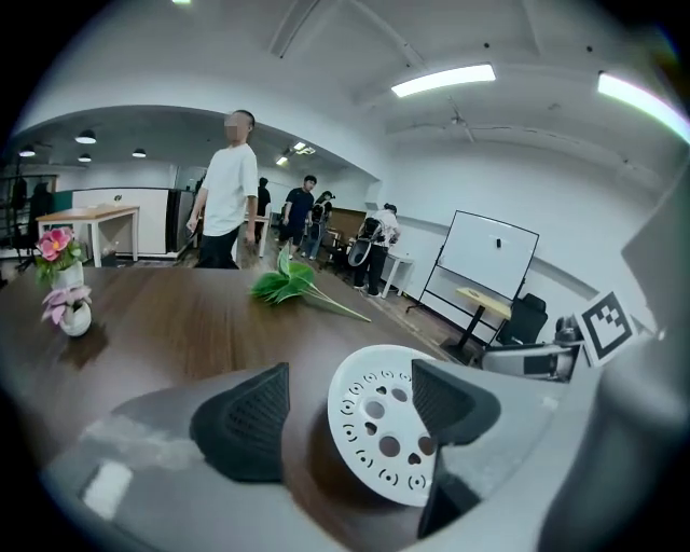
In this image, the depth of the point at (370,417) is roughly 6.7 in.
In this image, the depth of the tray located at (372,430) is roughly 6.2 in.
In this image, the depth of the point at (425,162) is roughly 96.2 in.
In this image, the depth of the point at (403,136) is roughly 99.1 in.
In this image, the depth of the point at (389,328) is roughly 15.7 in.
